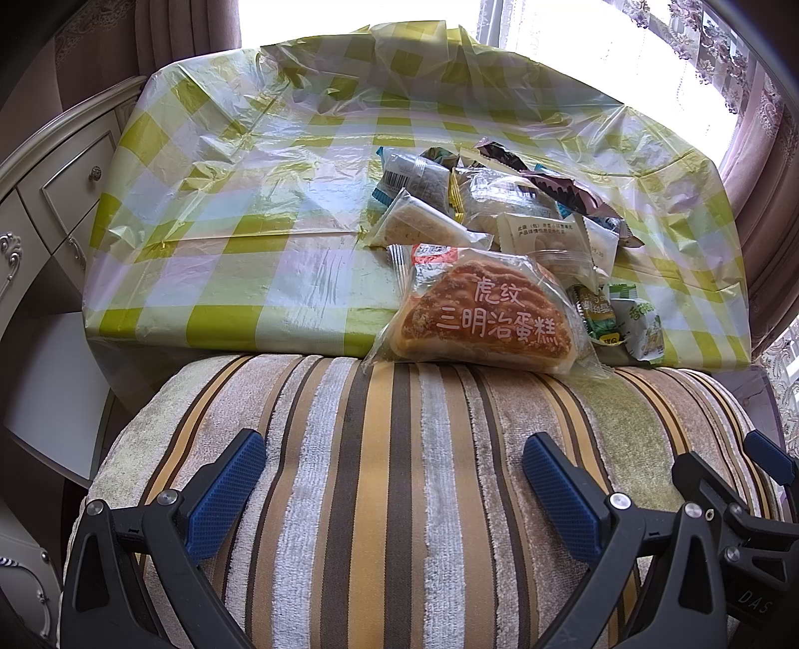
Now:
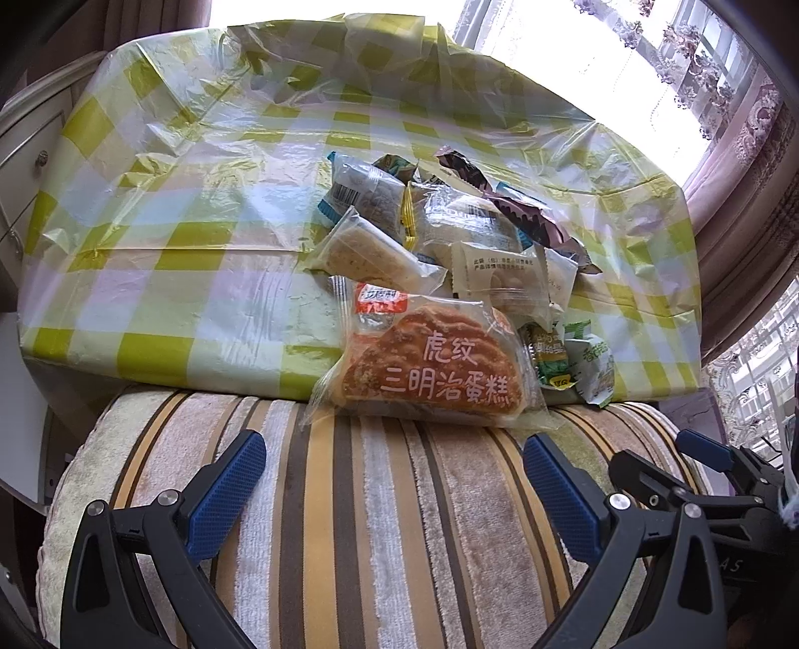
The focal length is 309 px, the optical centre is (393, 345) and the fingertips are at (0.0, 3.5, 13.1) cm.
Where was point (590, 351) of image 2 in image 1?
[635, 309]
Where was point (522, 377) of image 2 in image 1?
[570, 326]
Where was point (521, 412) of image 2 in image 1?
[573, 363]
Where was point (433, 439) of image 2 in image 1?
[488, 383]
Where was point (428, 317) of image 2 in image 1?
[477, 268]
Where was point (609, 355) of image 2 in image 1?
[655, 315]
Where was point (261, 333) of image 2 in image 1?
[326, 299]
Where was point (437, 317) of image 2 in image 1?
[485, 268]
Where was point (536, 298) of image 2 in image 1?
[579, 259]
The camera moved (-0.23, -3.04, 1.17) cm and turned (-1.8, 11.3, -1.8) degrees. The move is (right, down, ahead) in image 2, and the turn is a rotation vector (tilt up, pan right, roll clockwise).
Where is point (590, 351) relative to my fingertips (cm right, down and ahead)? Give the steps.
Same point in image 1: (635, 309)
Lens distortion: too large to triangulate
Depth by eye ≈ 18.9 cm
Right of the camera ≈ 14.1 cm
Down from the camera ≈ 0.4 cm
From the fingertips = (right, down, depth) - fingertips = (14.1, 0.4, 18.9) - (0.0, 3.5, 13.1) = (14.1, -3.1, 5.8) cm
Would the fingertips close on that exact spot? no
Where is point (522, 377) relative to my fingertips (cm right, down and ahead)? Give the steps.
Same point in image 1: (570, 326)
Lens distortion: too large to triangulate
Depth by eye ≈ 15.0 cm
Right of the camera ≈ 6.7 cm
Down from the camera ≈ 1.7 cm
From the fingertips = (right, down, depth) - fingertips = (6.7, 1.7, 15.0) - (0.0, 3.5, 13.1) = (6.7, -1.8, 1.9) cm
Would the fingertips close on that exact spot? no
